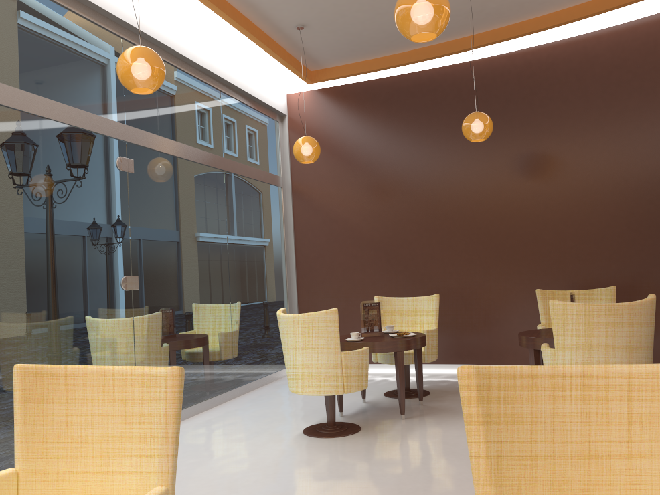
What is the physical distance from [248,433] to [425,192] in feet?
12.7

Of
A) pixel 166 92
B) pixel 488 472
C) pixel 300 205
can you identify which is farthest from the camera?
pixel 300 205

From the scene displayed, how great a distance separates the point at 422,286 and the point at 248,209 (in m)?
2.36

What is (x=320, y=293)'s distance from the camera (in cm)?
794

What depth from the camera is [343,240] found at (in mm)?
7849

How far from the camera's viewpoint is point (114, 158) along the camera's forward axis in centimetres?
488

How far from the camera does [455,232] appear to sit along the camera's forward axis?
24.0 ft

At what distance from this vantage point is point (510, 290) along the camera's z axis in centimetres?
701

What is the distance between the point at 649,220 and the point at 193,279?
4.75 meters

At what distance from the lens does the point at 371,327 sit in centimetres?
552

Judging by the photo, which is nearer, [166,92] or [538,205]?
[166,92]

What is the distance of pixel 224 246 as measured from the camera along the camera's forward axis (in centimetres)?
647

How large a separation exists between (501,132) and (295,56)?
8.78 ft

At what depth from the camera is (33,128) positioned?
4.11 meters

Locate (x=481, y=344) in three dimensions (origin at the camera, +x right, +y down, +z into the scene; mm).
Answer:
(1824, 1164, 7140)

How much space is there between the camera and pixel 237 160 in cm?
690

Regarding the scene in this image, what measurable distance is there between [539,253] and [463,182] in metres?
1.23

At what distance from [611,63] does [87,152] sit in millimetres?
5428

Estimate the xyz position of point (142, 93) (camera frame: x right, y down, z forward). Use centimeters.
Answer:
(-121, -99, 383)

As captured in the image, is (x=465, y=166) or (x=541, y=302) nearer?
(x=541, y=302)

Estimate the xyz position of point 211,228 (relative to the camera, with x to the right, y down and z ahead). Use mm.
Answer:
(-1244, -201, 6249)

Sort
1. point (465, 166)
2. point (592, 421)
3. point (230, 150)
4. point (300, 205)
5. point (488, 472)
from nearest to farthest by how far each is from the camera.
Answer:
point (488, 472) < point (592, 421) < point (230, 150) < point (465, 166) < point (300, 205)

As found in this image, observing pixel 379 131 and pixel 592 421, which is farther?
pixel 379 131
